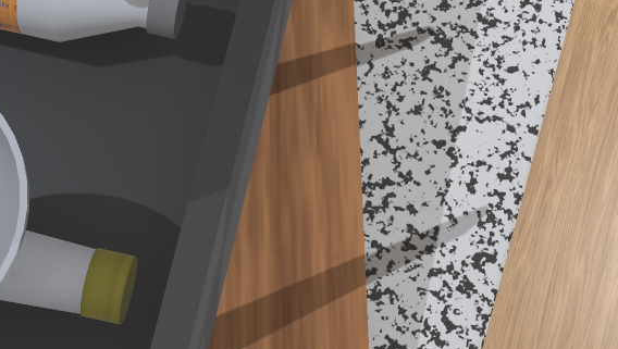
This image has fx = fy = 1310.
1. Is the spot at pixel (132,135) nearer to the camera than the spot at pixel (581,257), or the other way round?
The spot at pixel (132,135)
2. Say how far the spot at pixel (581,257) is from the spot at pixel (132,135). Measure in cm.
108.4cm
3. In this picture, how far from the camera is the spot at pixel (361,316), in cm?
60.2cm
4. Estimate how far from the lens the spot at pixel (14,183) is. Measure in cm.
51.3cm
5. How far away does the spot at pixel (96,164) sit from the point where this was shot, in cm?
61.5cm
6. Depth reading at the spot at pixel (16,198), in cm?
51.1cm
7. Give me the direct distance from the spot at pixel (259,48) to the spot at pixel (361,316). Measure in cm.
15.2cm
